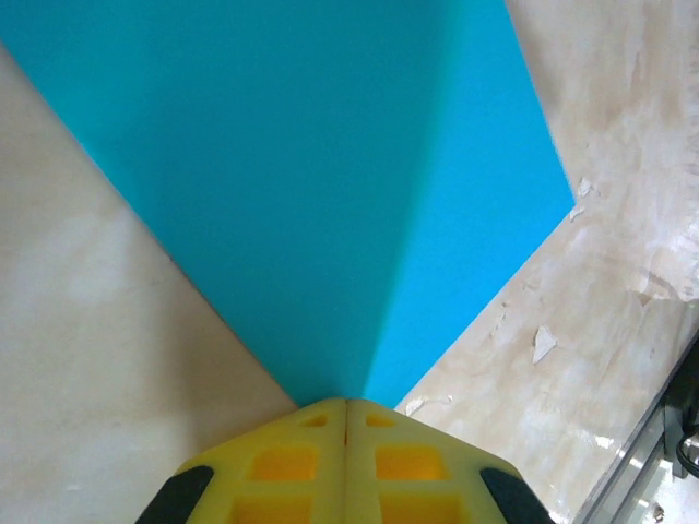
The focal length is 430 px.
**Question:** Tell me how far into the scene the paper at (329, 164) sits, measured from the camera. (Unit: mm)
**Answer:** The paper at (329, 164) sits about 83 mm away.

**Question:** Is the surface at (306, 372) farther from the camera than the surface at (115, 379)? Answer yes or no.
**Answer:** yes

**Question:** what depth is the surface at (375, 30) at
(Unit: mm)
**Answer:** Its depth is about 85 mm.

**Question:** camera to the surface at (390, 348) distance pls
(Unit: mm)
**Answer:** Maybe 101 mm.

**Question:** camera to the surface at (356, 313) distance pls
(Unit: mm)
**Answer:** Looks like 93 mm.

**Question:** Distance, the surface at (528, 54) to the paper at (329, 164)? (Unit: mm)
**Answer:** 77 mm

